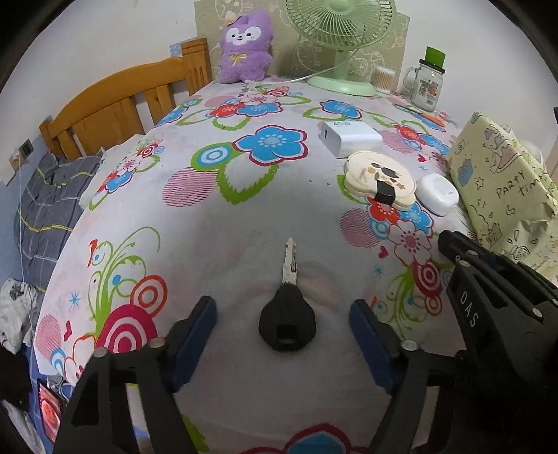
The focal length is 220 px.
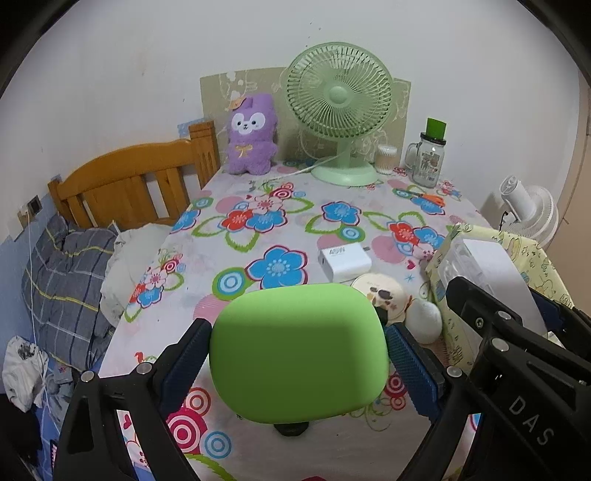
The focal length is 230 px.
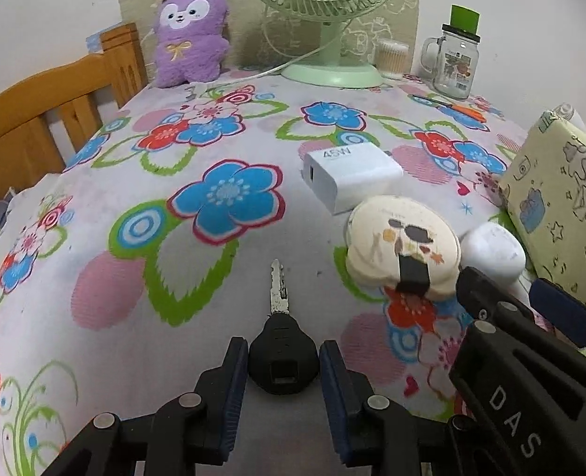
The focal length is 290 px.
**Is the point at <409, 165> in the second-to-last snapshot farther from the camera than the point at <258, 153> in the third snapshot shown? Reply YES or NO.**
YES

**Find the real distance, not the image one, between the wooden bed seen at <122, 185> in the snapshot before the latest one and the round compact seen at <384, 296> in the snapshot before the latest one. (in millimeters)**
Approx. 884 millimeters

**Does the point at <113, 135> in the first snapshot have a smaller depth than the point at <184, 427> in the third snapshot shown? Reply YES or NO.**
NO

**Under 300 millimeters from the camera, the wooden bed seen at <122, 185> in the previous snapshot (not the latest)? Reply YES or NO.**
NO

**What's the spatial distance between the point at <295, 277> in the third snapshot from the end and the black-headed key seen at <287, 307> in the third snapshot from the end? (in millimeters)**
Approx. 22 millimeters

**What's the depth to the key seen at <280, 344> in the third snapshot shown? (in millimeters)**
Approx. 119 millimeters

